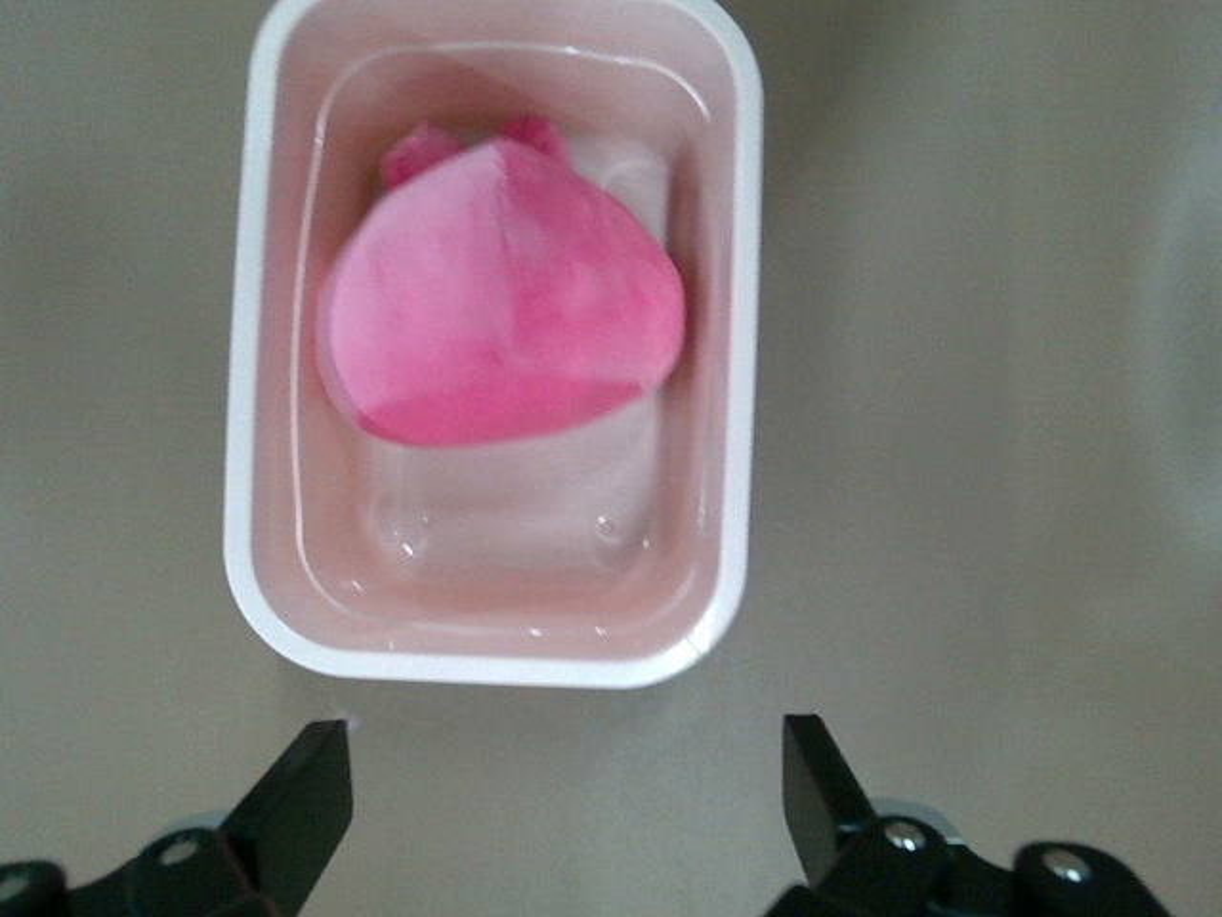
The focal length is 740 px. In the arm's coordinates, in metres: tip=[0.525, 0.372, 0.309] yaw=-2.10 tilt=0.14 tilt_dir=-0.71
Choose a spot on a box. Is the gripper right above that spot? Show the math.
Box: at (256, 384)
Where the gripper would land: (582, 567)
Gap right in the image ≈ -0.147 m
Gap up in the image ≈ 0.101 m
Image right, in the arm's axes = (cos(yaw), sin(yaw)) = (cos(-2.10), sin(-2.10)) = (-0.505, -0.863)
Image up, in the arm's axes = (-sin(yaw), cos(yaw)) = (0.863, -0.505)
Move = gap right × image right + gap up × image up = -0.147 × (-0.505, -0.863) + 0.101 × (0.863, -0.505) = (0.161, 0.076) m
New position = tip + move = (0.525, 0.372) + (0.161, 0.076) = (0.686, 0.448) m
Length of the move = √(0.161² + 0.076²) = 0.178 m
Lined up (within 0.02 m)? 0.178 ≥ 0.02, so no
